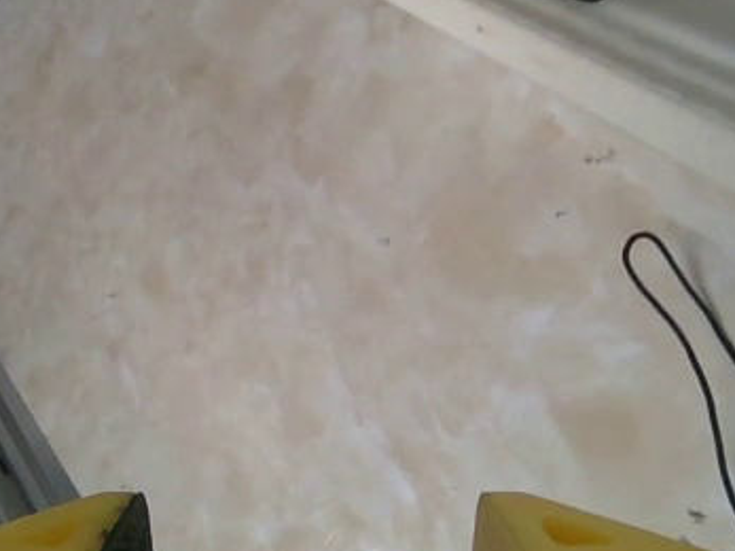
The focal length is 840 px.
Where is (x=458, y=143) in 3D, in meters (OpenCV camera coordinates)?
(0.033, -0.049, 0.306)

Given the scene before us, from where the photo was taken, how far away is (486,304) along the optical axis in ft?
0.928

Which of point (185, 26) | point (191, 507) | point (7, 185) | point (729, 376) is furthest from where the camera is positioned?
point (7, 185)

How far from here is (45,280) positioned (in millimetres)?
445

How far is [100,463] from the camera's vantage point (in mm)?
375

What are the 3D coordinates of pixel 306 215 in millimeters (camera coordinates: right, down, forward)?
(-26, -25, 342)

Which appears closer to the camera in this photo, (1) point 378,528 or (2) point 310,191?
(1) point 378,528

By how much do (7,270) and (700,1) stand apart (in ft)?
1.268

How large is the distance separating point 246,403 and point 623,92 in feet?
0.677

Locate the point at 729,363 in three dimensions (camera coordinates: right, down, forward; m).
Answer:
(0.097, 0.023, 0.234)

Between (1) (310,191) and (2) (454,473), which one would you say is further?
(1) (310,191)

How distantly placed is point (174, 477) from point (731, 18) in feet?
0.873

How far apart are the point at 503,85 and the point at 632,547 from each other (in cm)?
24.3

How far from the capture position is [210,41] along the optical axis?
16.31 inches

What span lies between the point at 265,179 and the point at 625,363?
178mm

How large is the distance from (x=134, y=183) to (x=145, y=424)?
12.7 centimetres

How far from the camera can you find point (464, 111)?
30.8 centimetres

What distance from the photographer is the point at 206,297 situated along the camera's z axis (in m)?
0.364

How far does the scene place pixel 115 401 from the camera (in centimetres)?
38.2

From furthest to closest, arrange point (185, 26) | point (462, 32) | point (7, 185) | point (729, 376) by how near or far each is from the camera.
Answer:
point (7, 185) → point (185, 26) → point (729, 376) → point (462, 32)

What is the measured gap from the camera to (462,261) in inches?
11.50

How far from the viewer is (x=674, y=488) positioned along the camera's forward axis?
23.5cm

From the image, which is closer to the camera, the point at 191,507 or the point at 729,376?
the point at 729,376
